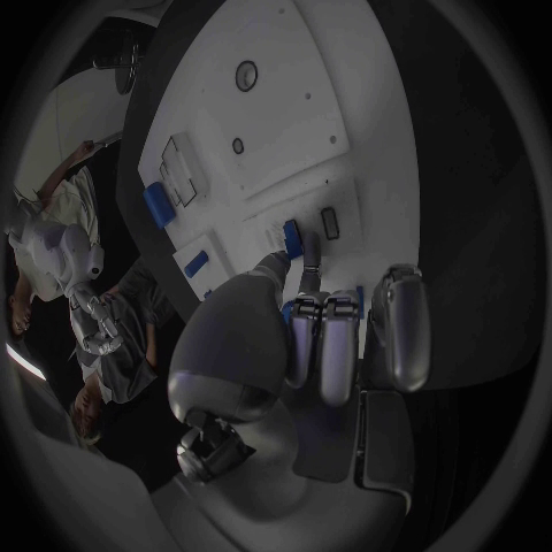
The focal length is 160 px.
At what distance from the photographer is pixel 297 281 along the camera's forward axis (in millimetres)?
186

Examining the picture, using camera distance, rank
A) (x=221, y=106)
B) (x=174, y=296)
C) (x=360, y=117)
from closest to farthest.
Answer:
1. (x=360, y=117)
2. (x=221, y=106)
3. (x=174, y=296)

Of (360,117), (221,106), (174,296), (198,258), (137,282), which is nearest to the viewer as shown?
(360,117)

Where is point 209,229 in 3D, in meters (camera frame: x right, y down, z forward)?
(-0.096, -0.053, 0.206)

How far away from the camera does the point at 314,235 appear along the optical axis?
133 millimetres

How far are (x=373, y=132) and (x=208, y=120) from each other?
0.484ft

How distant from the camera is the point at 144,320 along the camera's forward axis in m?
0.65

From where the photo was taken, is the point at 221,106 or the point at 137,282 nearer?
the point at 221,106

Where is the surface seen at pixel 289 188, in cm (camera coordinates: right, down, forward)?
(1.1, -6.4, 13.3)

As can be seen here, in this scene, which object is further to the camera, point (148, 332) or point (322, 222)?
point (148, 332)

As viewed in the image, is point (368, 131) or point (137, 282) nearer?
point (368, 131)

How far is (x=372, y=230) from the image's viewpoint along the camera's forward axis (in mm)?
118

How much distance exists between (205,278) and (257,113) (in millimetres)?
220

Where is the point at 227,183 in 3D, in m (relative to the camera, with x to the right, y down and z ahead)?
(-0.056, -0.082, 0.156)

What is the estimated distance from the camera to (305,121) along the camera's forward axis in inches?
3.56

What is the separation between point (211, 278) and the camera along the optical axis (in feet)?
0.81

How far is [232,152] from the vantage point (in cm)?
12.6

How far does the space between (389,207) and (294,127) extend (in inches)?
3.51

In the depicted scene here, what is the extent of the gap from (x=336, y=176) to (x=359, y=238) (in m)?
0.04

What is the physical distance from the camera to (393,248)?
11.6 cm

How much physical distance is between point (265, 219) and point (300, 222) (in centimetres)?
3.6

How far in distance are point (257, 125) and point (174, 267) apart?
356 millimetres

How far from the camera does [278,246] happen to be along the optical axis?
16.1 cm
